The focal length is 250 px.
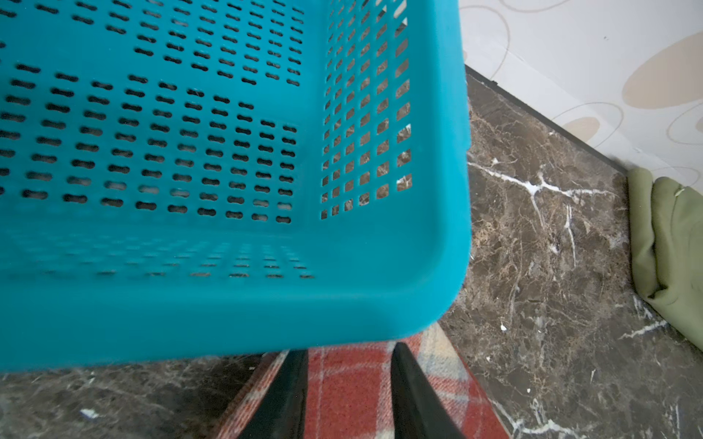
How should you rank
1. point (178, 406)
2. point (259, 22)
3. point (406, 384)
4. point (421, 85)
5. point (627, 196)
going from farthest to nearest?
1. point (627, 196)
2. point (259, 22)
3. point (178, 406)
4. point (421, 85)
5. point (406, 384)

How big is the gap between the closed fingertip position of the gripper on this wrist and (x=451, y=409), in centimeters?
12.0

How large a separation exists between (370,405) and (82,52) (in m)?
0.26

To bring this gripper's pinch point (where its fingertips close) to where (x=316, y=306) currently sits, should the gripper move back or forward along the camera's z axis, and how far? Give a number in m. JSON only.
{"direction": "back", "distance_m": 0.030}

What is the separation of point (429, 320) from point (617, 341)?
372mm

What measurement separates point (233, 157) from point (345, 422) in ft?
0.55

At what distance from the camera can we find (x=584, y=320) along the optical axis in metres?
0.27

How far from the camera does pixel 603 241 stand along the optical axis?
1.023 ft

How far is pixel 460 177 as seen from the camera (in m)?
0.09

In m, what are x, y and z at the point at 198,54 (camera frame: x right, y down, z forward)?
(-0.101, -0.104, 0.166)

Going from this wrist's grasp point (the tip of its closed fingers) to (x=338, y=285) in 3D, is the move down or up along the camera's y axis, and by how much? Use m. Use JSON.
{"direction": "up", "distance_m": 0.033}

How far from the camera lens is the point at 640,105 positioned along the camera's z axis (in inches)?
12.45

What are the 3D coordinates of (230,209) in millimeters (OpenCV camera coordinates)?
(-74, -6, 154)

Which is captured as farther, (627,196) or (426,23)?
(627,196)

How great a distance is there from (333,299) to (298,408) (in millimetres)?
38

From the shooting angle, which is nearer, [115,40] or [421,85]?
[421,85]

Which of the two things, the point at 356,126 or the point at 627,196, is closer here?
the point at 356,126

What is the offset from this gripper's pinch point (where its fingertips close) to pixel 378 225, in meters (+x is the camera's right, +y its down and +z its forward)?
(0.014, -0.048, 0.018)

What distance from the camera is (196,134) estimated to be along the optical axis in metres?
0.16

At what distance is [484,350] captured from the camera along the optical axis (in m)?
0.21

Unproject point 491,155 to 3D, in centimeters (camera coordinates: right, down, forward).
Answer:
(15.3, -6.4, 26.2)

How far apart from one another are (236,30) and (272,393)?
0.21 metres

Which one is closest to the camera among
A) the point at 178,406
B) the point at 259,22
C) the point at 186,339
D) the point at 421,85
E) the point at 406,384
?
the point at 186,339

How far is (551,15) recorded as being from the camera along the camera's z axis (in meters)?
0.25

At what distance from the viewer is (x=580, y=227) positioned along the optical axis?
0.30 metres

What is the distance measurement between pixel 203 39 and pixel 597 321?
45.5 cm

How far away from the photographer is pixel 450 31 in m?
0.10
